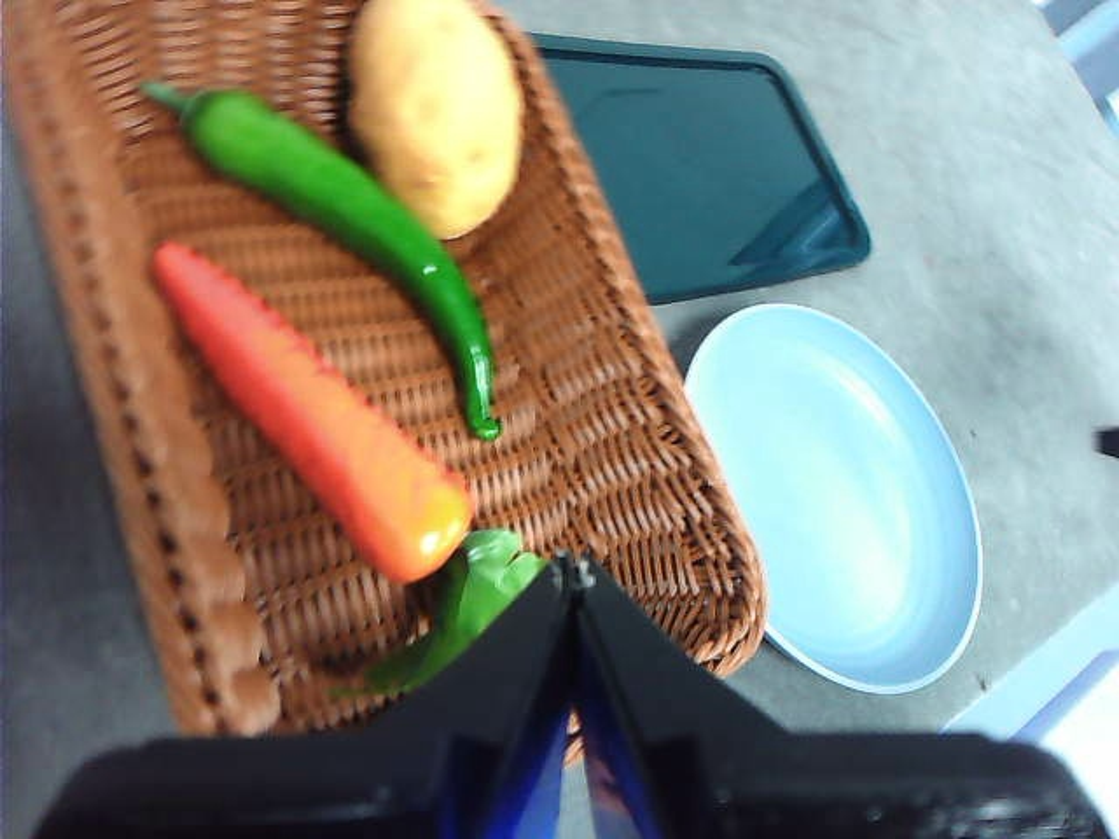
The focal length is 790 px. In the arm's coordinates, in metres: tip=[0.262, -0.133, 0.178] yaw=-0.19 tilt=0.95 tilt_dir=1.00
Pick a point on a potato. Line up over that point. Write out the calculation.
Potato: pixel (437, 105)
Spot straight below the gripper: (351, 710)
Gap right in the picture ~ -0.011 m (measured parallel to the ground, though from here the point appears right of the landing spot)
Gap up in the picture ~ 0.201 m
Picture right, in the arm's axes = (cos(yaw), sin(yaw)) = (cos(-0.19), sin(-0.19)) = (0.982, -0.189)
Picture up, in the arm's axes = (-sin(yaw), cos(yaw)) = (0.189, 0.982)
Move = gap right * picture right + gap up * picture up = -0.011 * (0.982, -0.189) + 0.201 * (0.189, 0.982) = (0.027, 0.199) m
New position = tip + move = (0.262, -0.133) + (0.027, 0.199) = (0.289, 0.066) m
Distance to move = sqrt(0.027**2 + 0.199**2) = 0.201 m
Lined up to begin with (within 0.02 m)? 0.201 >= 0.02, so no
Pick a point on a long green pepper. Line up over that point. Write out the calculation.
Long green pepper: pixel (357, 210)
Spot straight below the gripper: (351, 710)
Gap right in the picture ~ -0.029 m
Gap up in the picture ~ 0.168 m
Picture right, in the arm's axes = (cos(yaw), sin(yaw)) = (cos(-0.19), sin(-0.19)) = (0.982, -0.189)
Picture up, in the arm's axes = (-sin(yaw), cos(yaw)) = (0.189, 0.982)
Move = gap right * picture right + gap up * picture up = -0.029 * (0.982, -0.189) + 0.168 * (0.189, 0.982) = (0.003, 0.170) m
New position = tip + move = (0.262, -0.133) + (0.003, 0.170) = (0.265, 0.037) m
Distance to move = sqrt(0.003**2 + 0.170**2) = 0.170 m
Lined up to begin with (within 0.02 m)? 0.170 >= 0.02, so no
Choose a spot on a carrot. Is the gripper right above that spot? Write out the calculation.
Carrot: pixel (296, 411)
Spot straight below the gripper: (351, 710)
Gap right in the picture ~ -0.037 m
Gap up in the picture ~ 0.085 m
Picture right, in the arm's axes = (cos(yaw), sin(yaw)) = (cos(-0.19), sin(-0.19)) = (0.982, -0.189)
Picture up, in the arm's axes = (-sin(yaw), cos(yaw)) = (0.189, 0.982)
Move = gap right * picture right + gap up * picture up = -0.037 * (0.982, -0.189) + 0.085 * (0.189, 0.982) = (-0.020, 0.090) m
New position = tip + move = (0.262, -0.133) + (-0.020, 0.090) = (0.242, -0.043) m
Distance to move = sqrt((-0.020)**2 + 0.090**2) = 0.092 m
Lined up (within 0.02 m)? 0.092 >= 0.02, so no
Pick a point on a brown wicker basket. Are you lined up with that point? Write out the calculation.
Brown wicker basket: pixel (123, 401)
Spot straight below the gripper: (351, 710)
Gap right in the picture ~ -0.081 m
Gap up in the picture ~ 0.066 m
Picture right, in the arm's axes = (cos(yaw), sin(yaw)) = (cos(-0.19), sin(-0.19)) = (0.982, -0.189)
Picture up, in the arm's axes = (-sin(yaw), cos(yaw)) = (0.189, 0.982)
Move = gap right * picture right + gap up * picture up = -0.081 * (0.982, -0.189) + 0.066 * (0.189, 0.982) = (-0.067, 0.080) m
New position = tip + move = (0.262, -0.133) + (-0.067, 0.080) = (0.195, -0.053) m
Distance to move = sqrt((-0.067)**2 + 0.080**2) = 0.104 m
Lined up (within 0.02 m)? 0.104 >= 0.02, so no
